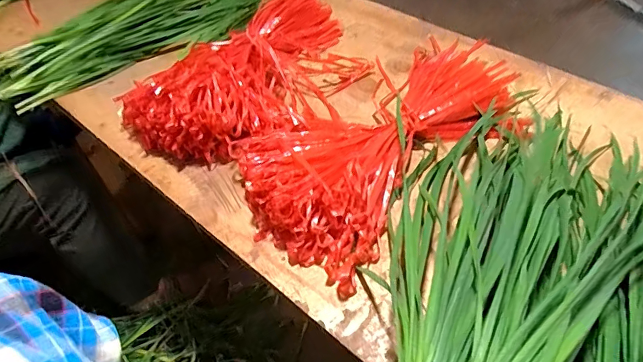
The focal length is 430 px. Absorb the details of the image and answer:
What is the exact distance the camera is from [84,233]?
32.22 inches

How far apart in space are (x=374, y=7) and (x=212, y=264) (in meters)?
0.684

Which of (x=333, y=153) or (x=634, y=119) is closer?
(x=333, y=153)

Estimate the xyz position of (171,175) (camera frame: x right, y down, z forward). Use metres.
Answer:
(-0.177, -0.006, 0.506)

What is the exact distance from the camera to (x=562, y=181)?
408 mm

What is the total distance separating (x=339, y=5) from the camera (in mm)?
702

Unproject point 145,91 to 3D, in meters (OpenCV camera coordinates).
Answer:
(-0.204, -0.103, 0.500)

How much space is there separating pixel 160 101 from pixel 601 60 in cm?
168.1

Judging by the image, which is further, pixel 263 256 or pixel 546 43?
pixel 546 43

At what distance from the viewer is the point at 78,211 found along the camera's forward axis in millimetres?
788

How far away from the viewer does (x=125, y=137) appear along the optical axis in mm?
552

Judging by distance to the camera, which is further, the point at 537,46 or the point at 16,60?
the point at 537,46

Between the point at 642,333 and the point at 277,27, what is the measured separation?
0.541 metres

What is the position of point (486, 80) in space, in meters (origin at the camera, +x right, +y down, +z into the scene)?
(0.197, -0.120, 0.515)

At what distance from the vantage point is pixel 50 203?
73.2 cm

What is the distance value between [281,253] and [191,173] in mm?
159

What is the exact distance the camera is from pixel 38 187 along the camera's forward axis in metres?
0.709

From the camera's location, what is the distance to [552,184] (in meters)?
0.400

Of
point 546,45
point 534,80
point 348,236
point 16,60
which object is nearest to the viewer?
point 348,236

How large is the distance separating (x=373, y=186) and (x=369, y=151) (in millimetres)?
41

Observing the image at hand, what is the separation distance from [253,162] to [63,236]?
1.782ft

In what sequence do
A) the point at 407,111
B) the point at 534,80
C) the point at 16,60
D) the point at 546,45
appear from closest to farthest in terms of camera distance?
the point at 407,111, the point at 534,80, the point at 16,60, the point at 546,45

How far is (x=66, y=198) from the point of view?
2.477ft
